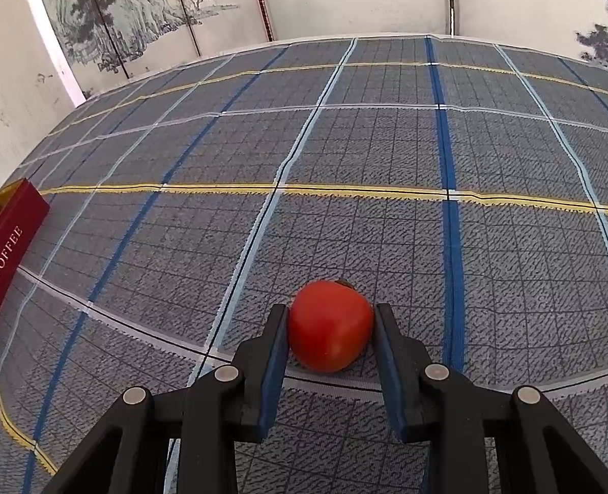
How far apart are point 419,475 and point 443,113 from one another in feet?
0.80

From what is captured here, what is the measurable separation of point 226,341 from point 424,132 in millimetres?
192

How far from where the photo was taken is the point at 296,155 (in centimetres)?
21.8

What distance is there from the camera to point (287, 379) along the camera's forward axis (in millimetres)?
124

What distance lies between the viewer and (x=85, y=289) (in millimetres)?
184

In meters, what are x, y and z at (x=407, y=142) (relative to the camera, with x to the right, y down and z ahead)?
(0.072, -0.074, 0.204)

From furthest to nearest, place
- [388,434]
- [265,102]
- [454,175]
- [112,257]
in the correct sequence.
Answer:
[265,102] > [112,257] > [454,175] > [388,434]

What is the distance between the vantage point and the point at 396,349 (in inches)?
3.38

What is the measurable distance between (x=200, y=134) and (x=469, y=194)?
24.0 centimetres

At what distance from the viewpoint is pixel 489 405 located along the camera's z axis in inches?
2.39

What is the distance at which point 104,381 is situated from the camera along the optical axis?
138mm

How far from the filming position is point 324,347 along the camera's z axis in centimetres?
10.2

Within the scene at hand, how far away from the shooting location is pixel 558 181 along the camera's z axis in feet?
0.50

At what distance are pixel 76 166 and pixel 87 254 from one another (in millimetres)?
219

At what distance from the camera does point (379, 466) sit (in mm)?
94

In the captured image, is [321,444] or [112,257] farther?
[112,257]

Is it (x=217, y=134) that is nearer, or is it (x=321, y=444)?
(x=321, y=444)

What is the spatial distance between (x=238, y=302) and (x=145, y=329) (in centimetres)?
5.9

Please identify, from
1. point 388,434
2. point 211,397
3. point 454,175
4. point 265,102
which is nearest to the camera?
point 211,397

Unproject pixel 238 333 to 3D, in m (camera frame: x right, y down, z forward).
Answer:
(-0.031, 0.041, 0.142)

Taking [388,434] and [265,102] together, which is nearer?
[388,434]

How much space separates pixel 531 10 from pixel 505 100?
54.7cm

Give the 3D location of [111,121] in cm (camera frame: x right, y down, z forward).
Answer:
(-31.6, -19.5, 40.7)
